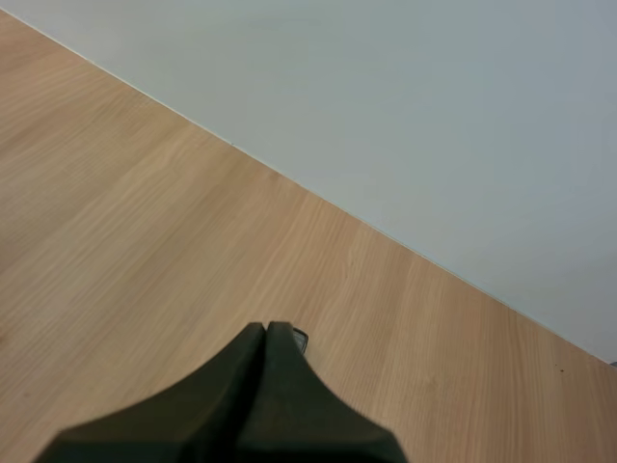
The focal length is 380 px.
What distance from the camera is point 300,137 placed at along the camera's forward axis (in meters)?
0.453

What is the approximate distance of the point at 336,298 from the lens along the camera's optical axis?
1.378ft

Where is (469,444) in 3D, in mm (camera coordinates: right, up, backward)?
(162, -212, -376)

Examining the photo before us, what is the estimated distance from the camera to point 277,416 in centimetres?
6.0

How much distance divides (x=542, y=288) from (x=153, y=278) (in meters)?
0.458

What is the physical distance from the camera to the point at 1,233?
0.334m

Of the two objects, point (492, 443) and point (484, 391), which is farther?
point (484, 391)

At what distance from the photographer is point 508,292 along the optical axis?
493mm

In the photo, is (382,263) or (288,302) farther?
(382,263)

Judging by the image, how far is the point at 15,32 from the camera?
1.574 feet

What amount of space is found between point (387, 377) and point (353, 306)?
82 millimetres

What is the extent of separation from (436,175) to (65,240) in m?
0.385

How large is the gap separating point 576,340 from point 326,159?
0.419 metres

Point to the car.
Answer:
[299, 339]

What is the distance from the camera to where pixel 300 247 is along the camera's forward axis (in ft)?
1.454

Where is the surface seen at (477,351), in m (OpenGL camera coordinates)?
(0.200, -0.140, -0.446)

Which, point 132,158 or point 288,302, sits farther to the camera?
point 132,158

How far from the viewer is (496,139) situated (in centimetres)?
36.4
